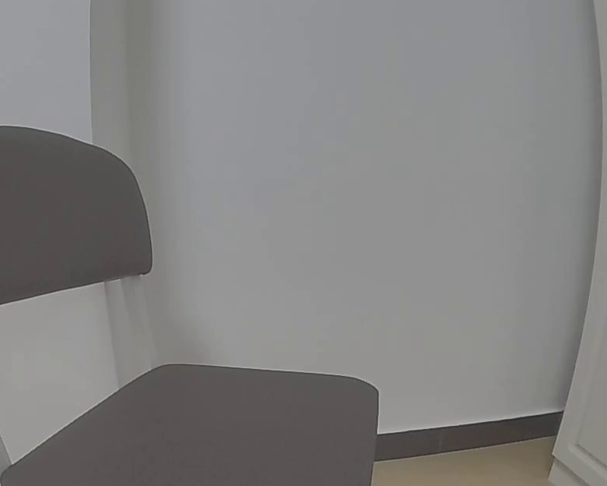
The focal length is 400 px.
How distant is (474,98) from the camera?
1.015m

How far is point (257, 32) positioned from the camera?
0.910 meters

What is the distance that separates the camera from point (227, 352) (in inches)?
37.00

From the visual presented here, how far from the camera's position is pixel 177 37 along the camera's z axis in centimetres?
87.9

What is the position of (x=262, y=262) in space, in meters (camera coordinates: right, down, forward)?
(-0.093, 0.043, 0.943)

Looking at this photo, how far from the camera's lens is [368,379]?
3.320ft

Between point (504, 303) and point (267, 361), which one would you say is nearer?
point (267, 361)

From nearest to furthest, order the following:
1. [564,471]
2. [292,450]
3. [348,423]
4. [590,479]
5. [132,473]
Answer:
[132,473], [292,450], [348,423], [590,479], [564,471]

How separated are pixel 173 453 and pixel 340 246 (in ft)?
2.250

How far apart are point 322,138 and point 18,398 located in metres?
0.833

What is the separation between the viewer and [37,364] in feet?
1.939

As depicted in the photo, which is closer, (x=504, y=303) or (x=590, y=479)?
(x=590, y=479)

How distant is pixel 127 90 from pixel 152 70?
7.0cm

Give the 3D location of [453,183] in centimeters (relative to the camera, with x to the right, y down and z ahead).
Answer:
(37.1, -15.9, 101.9)

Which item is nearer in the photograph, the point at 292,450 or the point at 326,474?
the point at 326,474

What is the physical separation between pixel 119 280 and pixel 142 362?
144 millimetres

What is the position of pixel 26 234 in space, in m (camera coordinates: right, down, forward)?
(-0.304, -0.026, 0.398)

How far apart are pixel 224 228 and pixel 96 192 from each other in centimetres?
40.7

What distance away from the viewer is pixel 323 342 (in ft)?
3.225

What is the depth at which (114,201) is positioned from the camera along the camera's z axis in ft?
1.869

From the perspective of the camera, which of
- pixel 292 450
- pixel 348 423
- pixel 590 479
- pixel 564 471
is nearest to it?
pixel 292 450

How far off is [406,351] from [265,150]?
1.997ft

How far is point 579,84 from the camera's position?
107.4 centimetres
